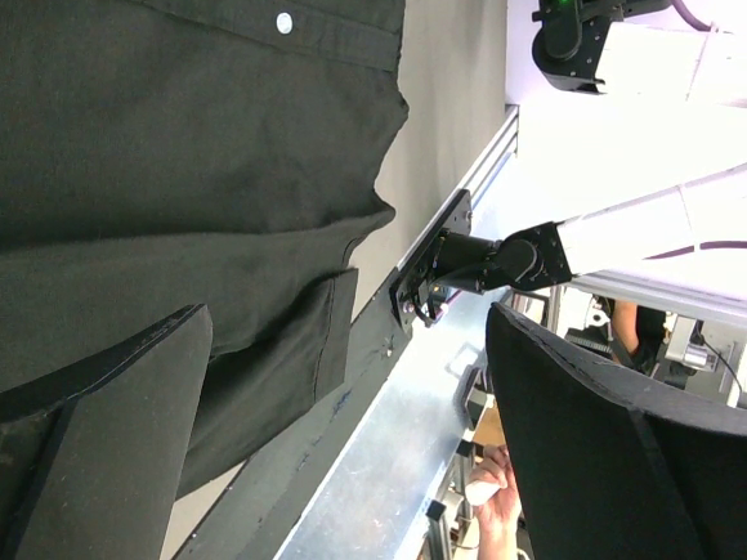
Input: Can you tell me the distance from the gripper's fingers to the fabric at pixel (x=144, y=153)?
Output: ~14.7cm.
